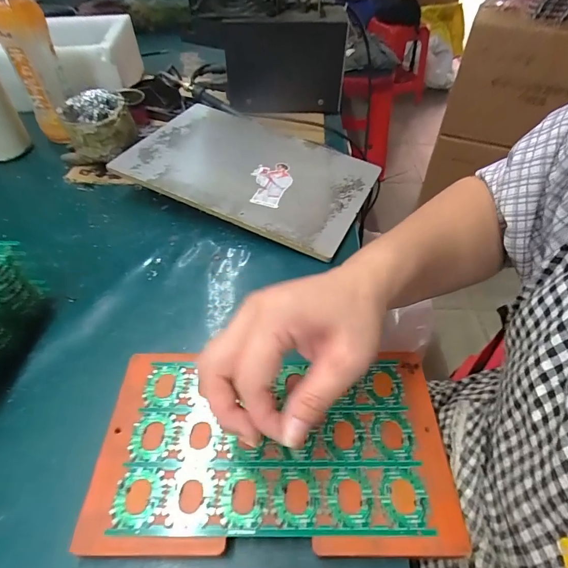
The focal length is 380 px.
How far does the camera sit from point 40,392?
12.42 inches

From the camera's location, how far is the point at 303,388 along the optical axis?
215 millimetres

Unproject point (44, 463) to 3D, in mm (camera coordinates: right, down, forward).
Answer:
(-176, 131, 280)

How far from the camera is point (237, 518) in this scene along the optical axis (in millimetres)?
238

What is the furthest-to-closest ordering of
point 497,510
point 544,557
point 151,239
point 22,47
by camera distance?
1. point 22,47
2. point 151,239
3. point 497,510
4. point 544,557

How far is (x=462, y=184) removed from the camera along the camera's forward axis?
14.28 inches

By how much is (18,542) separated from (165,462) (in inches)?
3.96

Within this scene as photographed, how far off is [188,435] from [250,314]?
0.12 meters

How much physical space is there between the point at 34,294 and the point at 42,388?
0.10 meters

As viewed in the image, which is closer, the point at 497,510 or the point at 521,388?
the point at 521,388

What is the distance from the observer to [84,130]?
1.598 ft

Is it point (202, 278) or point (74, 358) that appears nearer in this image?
point (74, 358)

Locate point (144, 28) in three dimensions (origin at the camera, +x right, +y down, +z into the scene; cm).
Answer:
(-40.4, -74.1, 110.3)

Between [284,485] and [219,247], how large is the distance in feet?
0.87

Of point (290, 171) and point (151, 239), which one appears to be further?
point (290, 171)

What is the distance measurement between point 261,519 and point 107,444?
0.396 ft

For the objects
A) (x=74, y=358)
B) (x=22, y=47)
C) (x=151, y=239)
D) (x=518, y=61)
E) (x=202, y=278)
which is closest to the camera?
(x=74, y=358)

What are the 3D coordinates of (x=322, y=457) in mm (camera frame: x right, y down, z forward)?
(26, 120, 264)

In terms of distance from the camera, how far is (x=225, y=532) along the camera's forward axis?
23.3 centimetres

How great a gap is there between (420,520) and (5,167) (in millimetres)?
663

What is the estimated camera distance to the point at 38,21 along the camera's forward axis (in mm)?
482

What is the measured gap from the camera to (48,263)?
42.7 cm

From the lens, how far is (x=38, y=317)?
1.199ft
